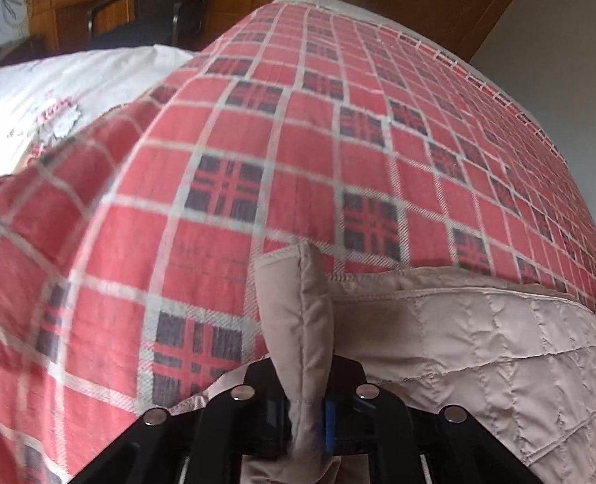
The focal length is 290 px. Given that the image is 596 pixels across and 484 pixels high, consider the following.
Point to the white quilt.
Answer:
(37, 86)

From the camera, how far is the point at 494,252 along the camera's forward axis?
208 millimetres

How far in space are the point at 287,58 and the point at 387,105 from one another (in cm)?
12.0

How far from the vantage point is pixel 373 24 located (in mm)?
479

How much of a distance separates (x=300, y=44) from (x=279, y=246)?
30.1 centimetres

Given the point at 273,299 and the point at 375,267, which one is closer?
the point at 273,299

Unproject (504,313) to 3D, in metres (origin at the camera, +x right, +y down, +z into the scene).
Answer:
(0.166, 0.054, 0.181)

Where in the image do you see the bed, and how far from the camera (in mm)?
(303, 132), 206 mm

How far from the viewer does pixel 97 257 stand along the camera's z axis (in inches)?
4.85

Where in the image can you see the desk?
(84, 7)

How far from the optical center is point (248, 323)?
12.9 centimetres

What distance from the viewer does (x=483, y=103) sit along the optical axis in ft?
1.456

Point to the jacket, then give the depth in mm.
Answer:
(489, 357), 161 mm

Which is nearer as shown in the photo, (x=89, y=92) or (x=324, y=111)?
(x=324, y=111)

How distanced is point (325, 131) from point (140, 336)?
19.0 cm

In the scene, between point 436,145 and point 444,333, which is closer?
point 444,333

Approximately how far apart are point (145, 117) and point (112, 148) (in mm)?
61

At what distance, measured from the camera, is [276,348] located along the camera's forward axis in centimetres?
8.9

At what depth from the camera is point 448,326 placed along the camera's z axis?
161 millimetres

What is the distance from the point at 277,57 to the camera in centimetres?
26.8

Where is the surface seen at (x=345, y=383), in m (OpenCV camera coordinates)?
(0.015, 0.045, 0.083)
